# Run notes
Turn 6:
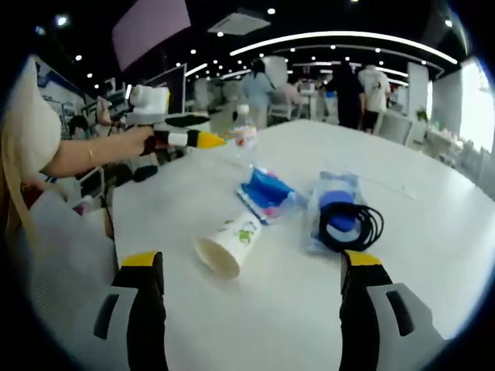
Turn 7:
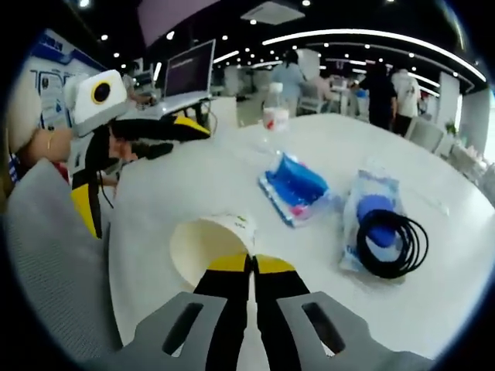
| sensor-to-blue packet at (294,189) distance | 26 centimeters |
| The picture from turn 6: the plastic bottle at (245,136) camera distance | 42 centimeters |
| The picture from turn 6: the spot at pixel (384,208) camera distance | 27 centimeters |
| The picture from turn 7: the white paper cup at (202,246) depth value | 13 centimeters |
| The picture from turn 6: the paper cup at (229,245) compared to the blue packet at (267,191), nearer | The paper cup |
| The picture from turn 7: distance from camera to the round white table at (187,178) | 33 centimeters |
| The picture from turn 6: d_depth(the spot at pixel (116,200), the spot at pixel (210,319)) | 23 centimeters |
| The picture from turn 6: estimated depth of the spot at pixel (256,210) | 31 centimeters |
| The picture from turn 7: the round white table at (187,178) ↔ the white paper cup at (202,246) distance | 24 centimeters |
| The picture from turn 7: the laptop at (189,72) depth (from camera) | 54 centimeters |
